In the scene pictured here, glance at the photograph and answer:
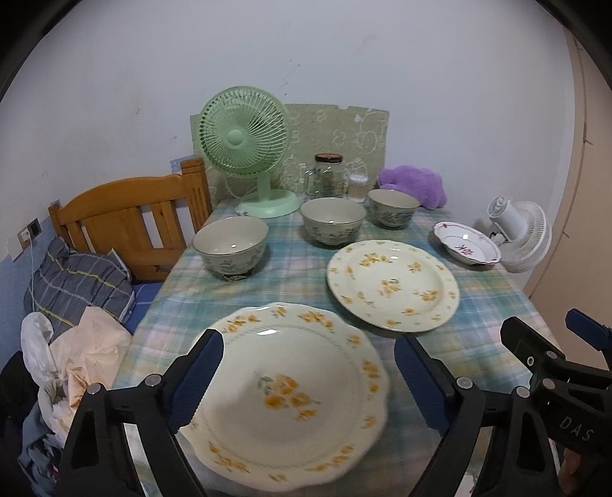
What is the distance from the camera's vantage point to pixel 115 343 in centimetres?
44.0

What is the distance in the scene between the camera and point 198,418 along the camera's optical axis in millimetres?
181

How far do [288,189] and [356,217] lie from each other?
335 millimetres

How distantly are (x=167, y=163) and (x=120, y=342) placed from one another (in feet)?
1.863

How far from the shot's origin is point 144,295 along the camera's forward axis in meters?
0.742

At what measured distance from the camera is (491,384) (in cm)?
20.6

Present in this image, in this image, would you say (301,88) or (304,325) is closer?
(304,325)

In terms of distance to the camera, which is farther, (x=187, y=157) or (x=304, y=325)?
(x=187, y=157)

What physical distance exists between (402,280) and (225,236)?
31.4 centimetres

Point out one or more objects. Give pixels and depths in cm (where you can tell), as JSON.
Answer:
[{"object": "scalloped yellow-flowered plate", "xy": [287, 398], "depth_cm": 21.6}, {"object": "green fan", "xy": [249, 152], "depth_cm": 43.6}, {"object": "lidded glass jar", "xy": [328, 176]}, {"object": "round yellow-flowered plate", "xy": [394, 285], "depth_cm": 35.9}, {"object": "red-patterned white dish", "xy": [466, 242], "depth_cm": 47.5}]

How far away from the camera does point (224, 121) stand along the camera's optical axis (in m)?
0.391

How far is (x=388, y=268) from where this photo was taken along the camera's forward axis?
1.272 feet

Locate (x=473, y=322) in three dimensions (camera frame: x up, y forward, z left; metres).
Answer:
(-0.086, 0.294, -0.257)

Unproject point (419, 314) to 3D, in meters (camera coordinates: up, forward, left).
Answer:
(-0.066, 0.293, -0.152)

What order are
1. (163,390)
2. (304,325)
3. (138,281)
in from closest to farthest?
(163,390) < (304,325) < (138,281)

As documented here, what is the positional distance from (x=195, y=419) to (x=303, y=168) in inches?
26.59

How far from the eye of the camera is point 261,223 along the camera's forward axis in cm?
39.0

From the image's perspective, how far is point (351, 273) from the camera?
1.192 ft
